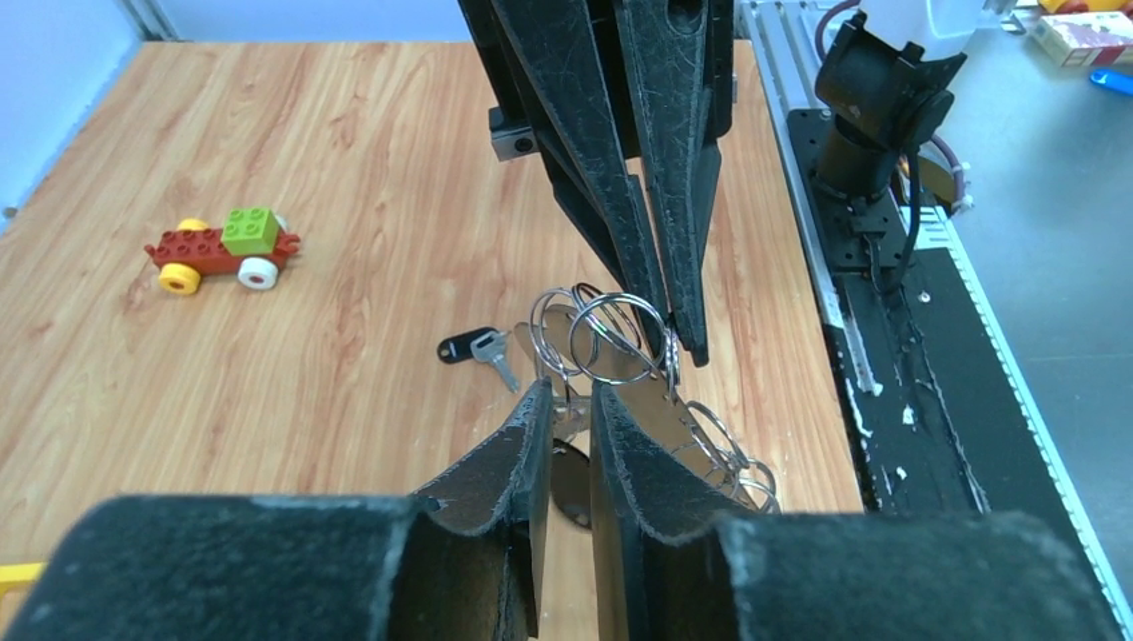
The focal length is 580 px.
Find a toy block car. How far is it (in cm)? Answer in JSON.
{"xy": [246, 250], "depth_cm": 45.2}
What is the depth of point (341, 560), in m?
0.032
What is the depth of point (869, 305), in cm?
45.7
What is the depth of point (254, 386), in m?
0.425
